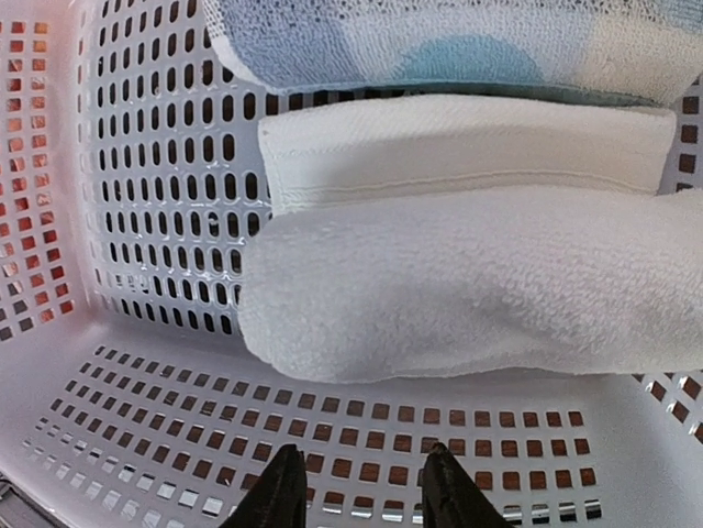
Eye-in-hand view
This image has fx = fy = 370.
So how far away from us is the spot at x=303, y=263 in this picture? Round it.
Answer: approximately 8 cm
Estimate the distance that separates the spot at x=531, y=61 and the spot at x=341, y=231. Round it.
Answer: approximately 7 cm
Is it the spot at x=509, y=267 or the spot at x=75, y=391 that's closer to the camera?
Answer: the spot at x=509, y=267
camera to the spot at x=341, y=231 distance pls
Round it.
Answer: approximately 8 cm
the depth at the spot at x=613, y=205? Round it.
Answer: approximately 7 cm
